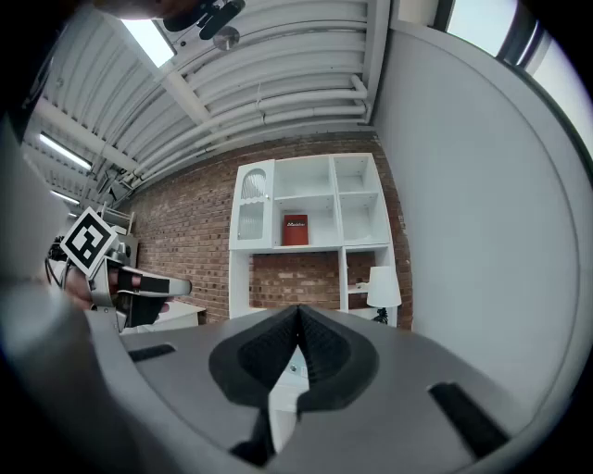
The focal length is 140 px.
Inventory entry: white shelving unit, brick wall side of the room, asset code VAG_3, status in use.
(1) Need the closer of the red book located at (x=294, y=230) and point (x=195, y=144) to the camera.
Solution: the red book located at (x=294, y=230)
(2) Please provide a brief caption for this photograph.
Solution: White shelving unit against a brick wall
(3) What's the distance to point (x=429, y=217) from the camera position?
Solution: 722 mm
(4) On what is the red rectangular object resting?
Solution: The red rectangular object is resting on a shelf of the white cabinet.
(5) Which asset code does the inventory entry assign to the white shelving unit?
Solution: The asset code assigned to the white shelving unit is VAG_3.
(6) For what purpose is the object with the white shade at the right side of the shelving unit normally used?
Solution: Providing light
